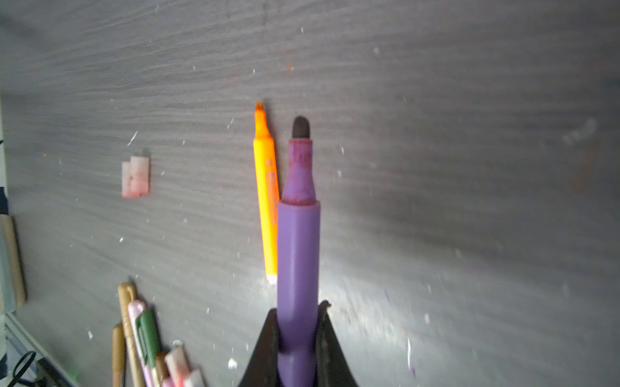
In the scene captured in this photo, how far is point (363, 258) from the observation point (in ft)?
0.465

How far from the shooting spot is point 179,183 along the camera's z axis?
212 mm

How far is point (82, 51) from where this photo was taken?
0.272m

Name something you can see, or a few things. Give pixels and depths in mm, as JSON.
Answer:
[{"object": "uncapped purple pen", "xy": [299, 241], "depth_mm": 67}]

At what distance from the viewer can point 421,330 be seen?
13.0 centimetres

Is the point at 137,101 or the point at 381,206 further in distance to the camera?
the point at 137,101

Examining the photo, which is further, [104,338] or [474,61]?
[104,338]

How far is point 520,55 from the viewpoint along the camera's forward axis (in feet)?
0.341

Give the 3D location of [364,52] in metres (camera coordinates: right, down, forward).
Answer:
(0.041, -0.082, 0.133)

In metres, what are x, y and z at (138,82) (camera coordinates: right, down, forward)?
(-0.166, -0.111, 0.228)

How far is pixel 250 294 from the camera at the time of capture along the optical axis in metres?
0.184

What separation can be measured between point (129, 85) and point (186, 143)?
106mm

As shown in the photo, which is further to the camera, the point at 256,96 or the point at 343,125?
the point at 256,96

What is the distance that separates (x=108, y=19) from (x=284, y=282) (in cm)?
34.5

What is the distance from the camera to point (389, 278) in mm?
136

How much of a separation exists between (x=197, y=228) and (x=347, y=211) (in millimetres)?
143

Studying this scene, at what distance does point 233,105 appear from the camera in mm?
178

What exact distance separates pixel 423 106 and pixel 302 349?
12.8cm
